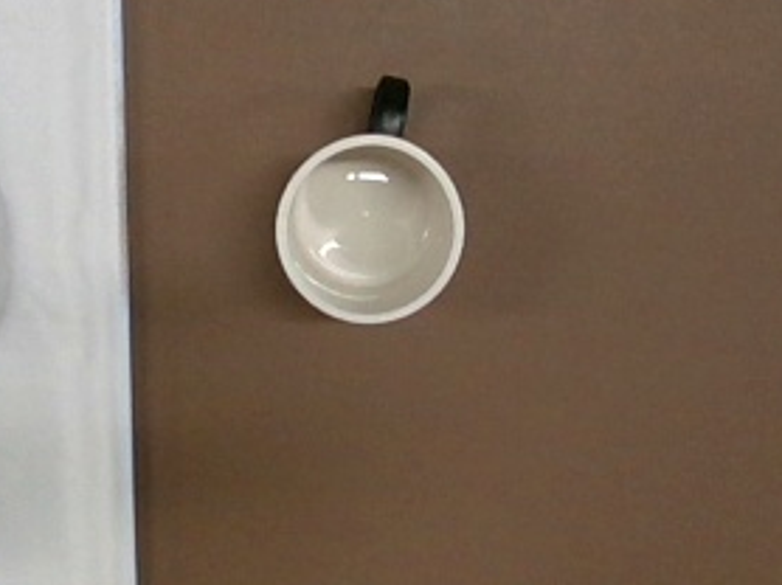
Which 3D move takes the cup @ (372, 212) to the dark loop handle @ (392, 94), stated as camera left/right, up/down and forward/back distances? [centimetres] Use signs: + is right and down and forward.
[0.9, -6.2, -2.9]
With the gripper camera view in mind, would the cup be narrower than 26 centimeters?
yes
